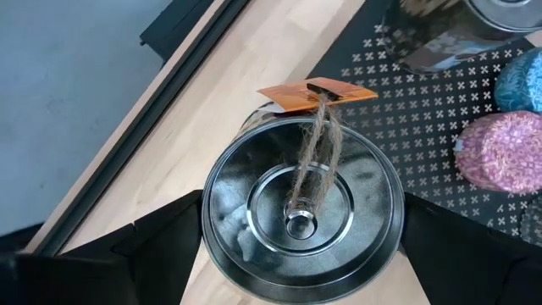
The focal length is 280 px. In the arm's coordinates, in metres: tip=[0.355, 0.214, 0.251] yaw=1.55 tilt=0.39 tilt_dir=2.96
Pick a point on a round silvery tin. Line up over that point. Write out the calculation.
Round silvery tin: at (302, 211)
Where the gripper would land: (298, 203)
Gap right in the picture: about -0.001 m
Gap up in the picture: about 0.000 m
Picture right, in the arm's axes = (cos(yaw), sin(yaw)) = (cos(1.55), sin(1.55)) = (0.021, 1.000)
Picture up, in the arm's axes = (-sin(yaw), cos(yaw)) = (-1.000, 0.021)
Move = gap right * picture right + gap up * picture up = -0.001 * (0.021, 1.000) + 0.000 * (-1.000, 0.021) = (0.000, -0.001) m
New position = tip + move = (0.355, 0.214) + (0.000, -0.001) = (0.355, 0.213) m
Distance to move = sqrt(0.000^2 + (-0.001)^2) = 0.001 m
Lined up already (within 0.02 m)? 0.001 < 0.02, so yes
